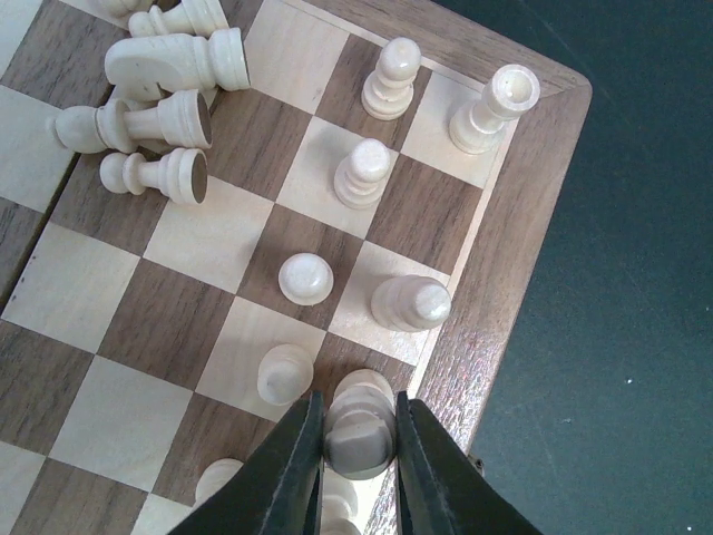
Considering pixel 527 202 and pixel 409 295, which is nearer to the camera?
pixel 409 295

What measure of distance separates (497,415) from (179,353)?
0.11 metres

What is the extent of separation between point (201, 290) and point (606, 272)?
0.495ft

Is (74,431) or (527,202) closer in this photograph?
(74,431)

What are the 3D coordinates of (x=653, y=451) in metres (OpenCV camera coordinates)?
(0.115, 0.071, 0.168)

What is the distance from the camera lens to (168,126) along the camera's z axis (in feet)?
0.39

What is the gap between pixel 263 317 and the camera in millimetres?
131

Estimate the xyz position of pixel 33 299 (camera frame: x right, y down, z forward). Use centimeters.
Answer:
(-9.3, 0.8, 12.4)

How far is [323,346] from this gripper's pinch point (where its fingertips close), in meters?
0.04

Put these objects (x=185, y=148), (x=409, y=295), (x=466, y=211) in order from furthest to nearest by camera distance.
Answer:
(x=466, y=211) > (x=185, y=148) > (x=409, y=295)

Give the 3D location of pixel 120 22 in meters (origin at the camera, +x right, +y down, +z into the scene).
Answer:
(-0.073, -0.075, 0.132)

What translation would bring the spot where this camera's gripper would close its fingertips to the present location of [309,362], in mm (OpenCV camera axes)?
(-15, -6, 30)

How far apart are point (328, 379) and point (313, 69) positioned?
9.7cm

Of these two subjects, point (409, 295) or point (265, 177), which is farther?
point (265, 177)

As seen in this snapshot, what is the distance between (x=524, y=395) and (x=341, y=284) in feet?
0.28

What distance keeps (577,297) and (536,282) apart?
0.70 inches

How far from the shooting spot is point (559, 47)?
17.7 centimetres

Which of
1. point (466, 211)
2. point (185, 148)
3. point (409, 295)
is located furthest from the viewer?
point (466, 211)

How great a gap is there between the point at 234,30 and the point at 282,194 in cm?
4.7

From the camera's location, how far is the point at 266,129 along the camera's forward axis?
0.444ft

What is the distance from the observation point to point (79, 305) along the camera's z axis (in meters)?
0.12

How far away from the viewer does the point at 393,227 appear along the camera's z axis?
13.8cm

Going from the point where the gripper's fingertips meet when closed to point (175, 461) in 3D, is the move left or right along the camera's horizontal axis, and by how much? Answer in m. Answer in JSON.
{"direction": "left", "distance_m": 0.054}

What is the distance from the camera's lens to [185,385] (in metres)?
0.13

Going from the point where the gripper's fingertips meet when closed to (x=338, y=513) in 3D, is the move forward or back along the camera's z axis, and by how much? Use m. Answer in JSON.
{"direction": "forward", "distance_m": 0.020}

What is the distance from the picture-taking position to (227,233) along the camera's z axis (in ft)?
0.43

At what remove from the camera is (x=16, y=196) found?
12.5 centimetres
